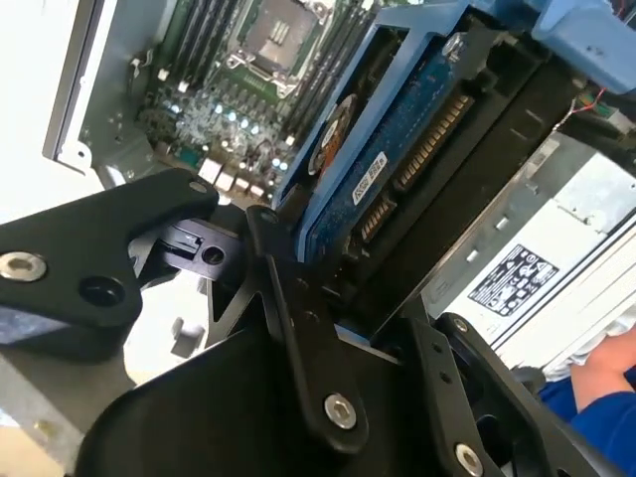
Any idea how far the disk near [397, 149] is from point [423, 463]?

approx. 6.8 centimetres

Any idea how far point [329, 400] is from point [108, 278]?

approx. 4.3 centimetres

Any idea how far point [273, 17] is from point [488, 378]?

approx. 37.1 centimetres

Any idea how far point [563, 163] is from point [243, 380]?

approx. 32.9 centimetres

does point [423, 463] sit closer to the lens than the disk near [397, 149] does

yes

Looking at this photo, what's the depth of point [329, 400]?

approx. 6.4 centimetres

